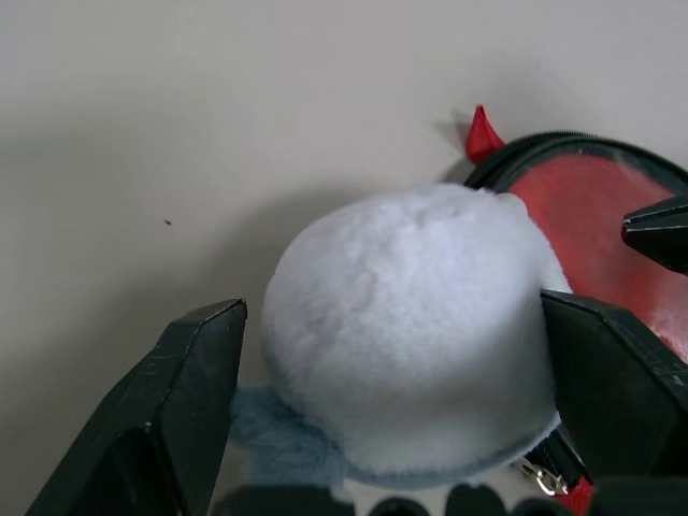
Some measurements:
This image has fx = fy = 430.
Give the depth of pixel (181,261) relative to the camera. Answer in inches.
4.9 in
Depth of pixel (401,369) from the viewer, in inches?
3.0 in
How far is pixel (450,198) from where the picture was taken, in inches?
3.7 in
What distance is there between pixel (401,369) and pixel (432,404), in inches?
0.4 in
